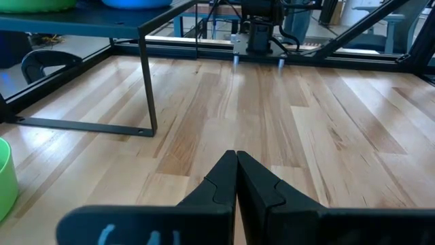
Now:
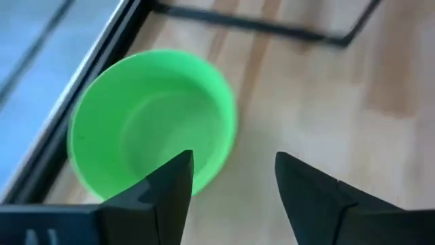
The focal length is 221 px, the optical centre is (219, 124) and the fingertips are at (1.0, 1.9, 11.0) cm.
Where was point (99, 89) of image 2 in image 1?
out of view
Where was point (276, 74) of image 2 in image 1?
[93, 155]
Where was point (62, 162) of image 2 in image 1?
out of view
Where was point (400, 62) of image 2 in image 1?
[189, 144]
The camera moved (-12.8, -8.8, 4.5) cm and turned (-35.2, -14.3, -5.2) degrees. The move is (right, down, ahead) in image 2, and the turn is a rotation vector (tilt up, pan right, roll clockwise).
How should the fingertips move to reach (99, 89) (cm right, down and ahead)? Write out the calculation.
Match in image 1: out of view, so can't triangulate
Depth: about 16.5 cm
Right of the camera = (x - centre x) * depth / focal length = (99 - 219) * 16.5 / 221 = -9.0 cm
Down from the camera = (y - centre y) * depth / focal length = (89 - 124) * 16.5 / 221 = -2.6 cm
From the fingertips = (right, down, depth) - fingertips = (-9.0, -2.6, 16.5) - (1.0, 1.9, 11.0) = (-10.0, -4.5, 5.5) cm
Is that point where the fingertips would close? no
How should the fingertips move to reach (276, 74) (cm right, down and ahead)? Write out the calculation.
Match in image 1: (93, 155)
Lens distortion: small
With the camera's turn undone = (93, 155) rotated by (35.2, 14.3, 5.2) degrees = (153, 4)
Parallax in x = 153 - 276 = -123 px
Pixels from centre = 153 - 219 = -66 px
Depth = (focal length * move right - pixels from centre * move ahead) / parallax = (221 * (-12.8) - (-66) * 4.5) / (-123) = (-2828.8 - (-297)) / (-123) = -2531.8 / (-123) = 20.6 cm
Right of the camera = (x - centre x) * depth / focal length = (276 - 219) * 20.6 / 221 = 5.3 cm
Down from the camera = (y - centre y) * depth / focal length = (74 - 124) * 20.6 / 221 = -4.7 cm
From the fingertips = (right, down, depth) - fingertips = (5.3, -4.7, 20.6) - (1.0, 1.9, 11.0) = (4.3, -6.6, 9.6) cm
Is that point where the fingertips would close? no
